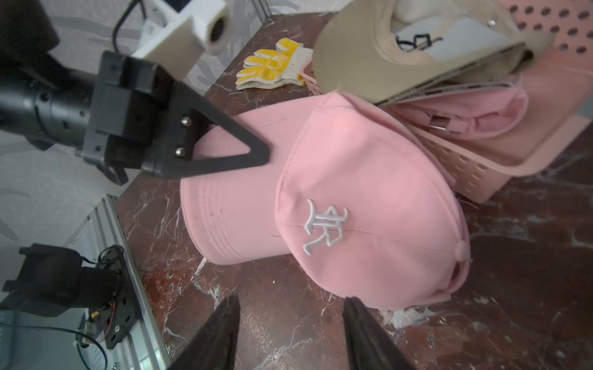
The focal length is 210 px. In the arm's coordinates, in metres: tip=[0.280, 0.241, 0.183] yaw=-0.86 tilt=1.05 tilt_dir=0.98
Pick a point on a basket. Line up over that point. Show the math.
Basket: at (485, 162)
Spot straight below the gripper: (355, 313)
Error right in the image ≈ 0.131 m
Error up in the image ≈ 0.098 m
Image right, in the arm's axes = (cos(yaw), sin(yaw)) = (cos(-0.86), sin(-0.86)) = (0.652, -0.758)
Image up, in the arm's axes = (-sin(yaw), cos(yaw)) = (0.758, 0.652)
Move = error right · image right + error up · image up = 0.131 · (0.652, -0.758) + 0.098 · (0.758, 0.652) = (0.160, -0.035) m
New position = tip + move = (0.280, 0.241) + (0.160, -0.035) = (0.440, 0.206) m
Length of the move = √(0.160² + (-0.035)²) = 0.164 m
Lined up already (within 0.02 m)? 0.164 ≥ 0.02, so no
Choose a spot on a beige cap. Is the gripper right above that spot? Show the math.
Beige cap: at (361, 62)
Spot straight below the gripper: (355, 313)
Error right in the image ≈ 0.059 m
Error up in the image ≈ 0.241 m
Image right, in the arm's axes = (cos(yaw), sin(yaw)) = (cos(-0.86), sin(-0.86)) = (0.652, -0.758)
Image up, in the arm's axes = (-sin(yaw), cos(yaw)) = (0.758, 0.652)
Move = error right · image right + error up · image up = 0.059 · (0.652, -0.758) + 0.241 · (0.758, 0.652) = (0.221, 0.112) m
New position = tip + move = (0.280, 0.241) + (0.221, 0.112) = (0.501, 0.353) m
Length of the move = √(0.221² + 0.112²) = 0.248 m
Lined up (within 0.02 m)? 0.248 ≥ 0.02, so no
